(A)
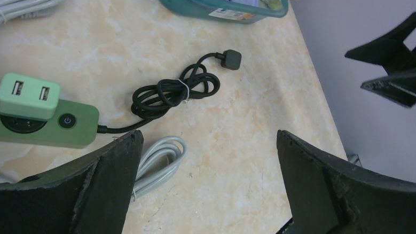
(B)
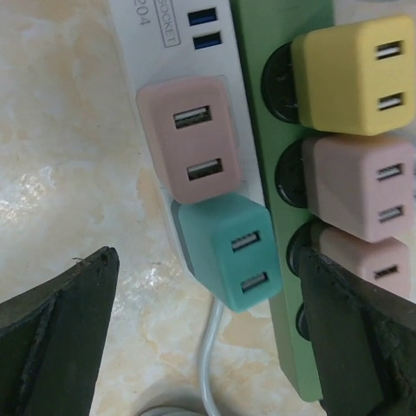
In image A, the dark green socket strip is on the left.
